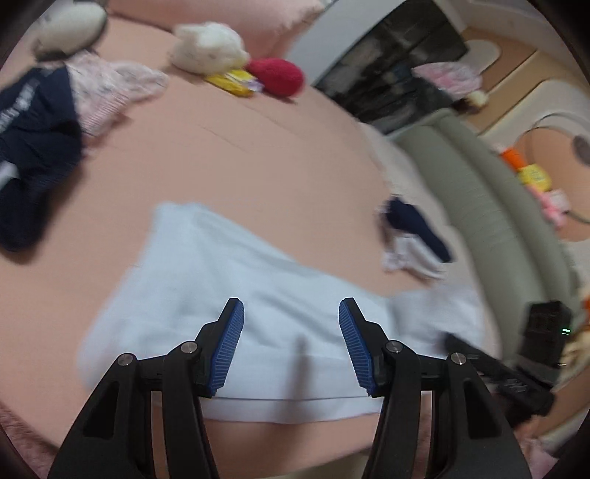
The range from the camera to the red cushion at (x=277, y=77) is 481 mm.
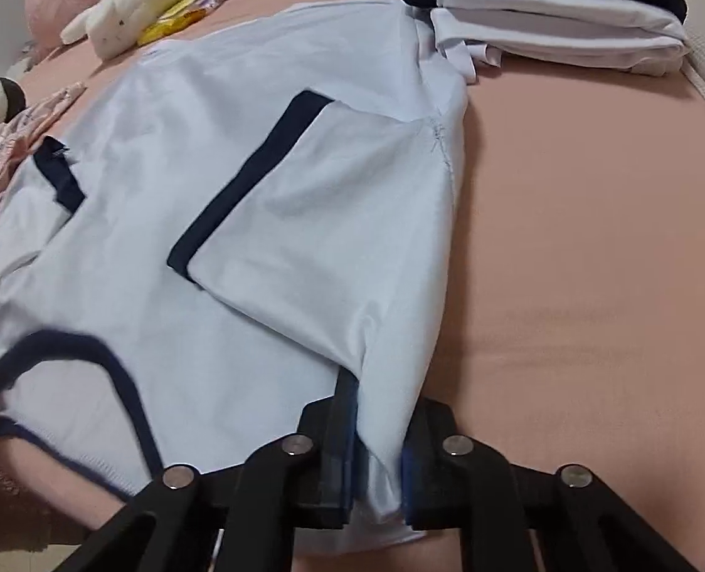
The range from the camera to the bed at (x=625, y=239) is 153 mm.
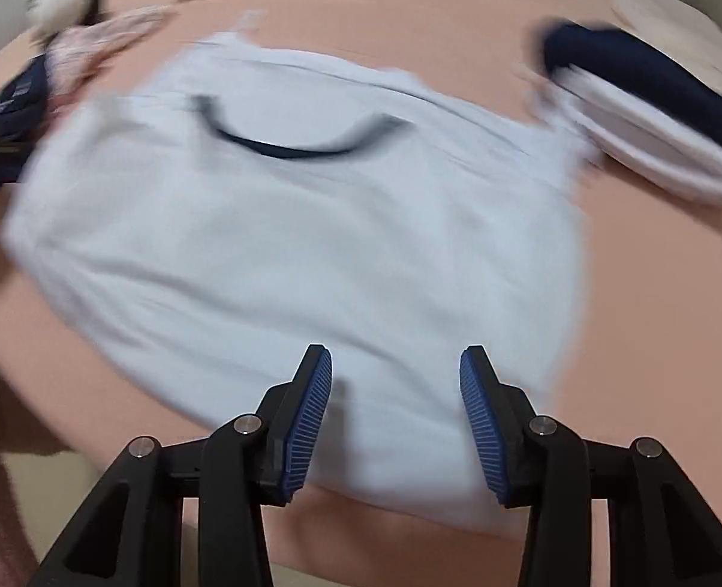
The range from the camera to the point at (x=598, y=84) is 205 mm.
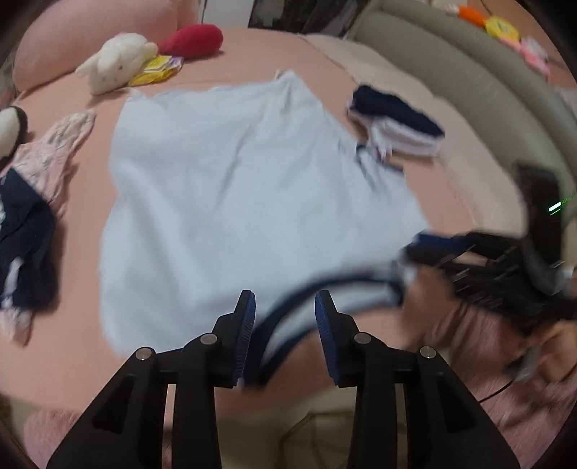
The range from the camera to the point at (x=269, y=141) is 290 mm.
